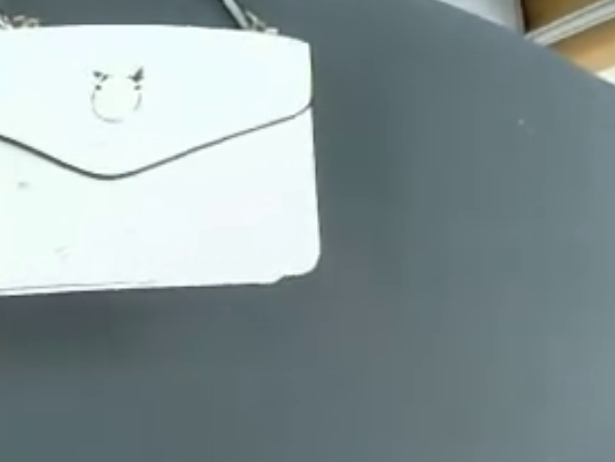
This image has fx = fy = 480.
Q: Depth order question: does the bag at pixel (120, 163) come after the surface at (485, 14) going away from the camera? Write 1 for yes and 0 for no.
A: 0
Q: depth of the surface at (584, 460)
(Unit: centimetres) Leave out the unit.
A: 36.8
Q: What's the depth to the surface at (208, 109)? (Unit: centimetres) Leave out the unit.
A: 22.5
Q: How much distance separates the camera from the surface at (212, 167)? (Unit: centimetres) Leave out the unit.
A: 22.3
